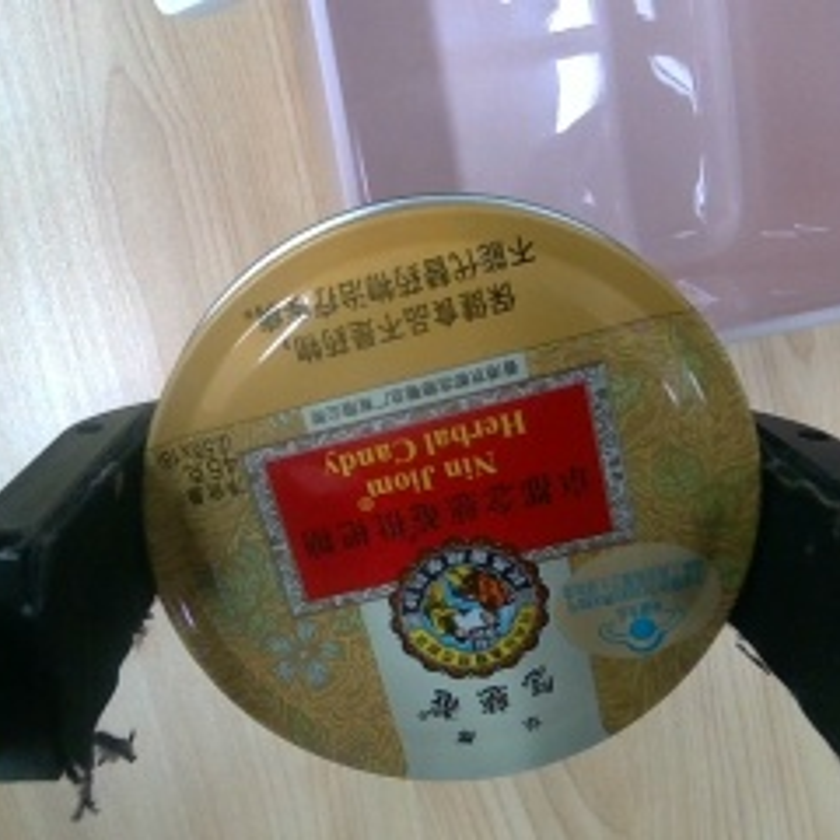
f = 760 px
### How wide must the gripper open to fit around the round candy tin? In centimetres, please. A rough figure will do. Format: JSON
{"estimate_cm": 7}

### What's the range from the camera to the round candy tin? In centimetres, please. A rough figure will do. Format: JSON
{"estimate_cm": 8}

